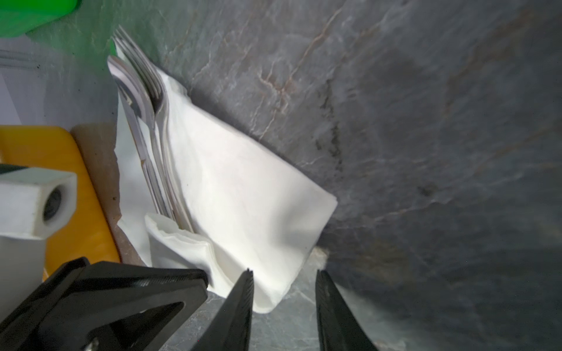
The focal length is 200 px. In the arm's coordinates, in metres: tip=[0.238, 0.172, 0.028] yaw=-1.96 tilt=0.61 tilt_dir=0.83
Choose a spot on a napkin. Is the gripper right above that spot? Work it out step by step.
Napkin: at (243, 197)
Going straight down, the gripper lands at: (296, 262)
Offset right in the picture ≈ -0.035 m
Offset up in the picture ≈ 0.028 m
Picture right, in the arm's axes = (cos(yaw), sin(yaw)) = (cos(-1.96), sin(-1.96)) = (-0.379, -0.925)
Picture up, in the arm's axes = (-sin(yaw), cos(yaw)) = (0.925, -0.379)
Move = offset right × picture right + offset up × picture up = -0.035 × (-0.379, -0.925) + 0.028 × (0.925, -0.379) = (0.039, 0.022) m
Target = tip + move = (0.238, 0.172) + (0.039, 0.022) = (0.277, 0.194) m
Length of the move = √(0.039² + 0.022²) = 0.045 m
Lined up (within 0.02 m)? 0.045 ≥ 0.02, so no
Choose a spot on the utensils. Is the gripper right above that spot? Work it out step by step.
Utensils: at (145, 100)
Going straight down, the gripper lands at: (296, 262)
Offset right in the picture ≈ -0.117 m
Offset up in the picture ≈ 0.081 m
Picture right, in the arm's axes = (cos(yaw), sin(yaw)) = (cos(-1.96), sin(-1.96)) = (-0.379, -0.925)
Picture up, in the arm's axes = (-sin(yaw), cos(yaw)) = (0.925, -0.379)
Move = offset right × picture right + offset up × picture up = -0.117 × (-0.379, -0.925) + 0.081 × (0.925, -0.379) = (0.119, 0.078) m
Target = tip + move = (0.238, 0.172) + (0.119, 0.078) = (0.357, 0.250) m
Length of the move = √(0.119² + 0.078²) = 0.142 m
Lined up (within 0.02 m)? 0.142 ≥ 0.02, so no
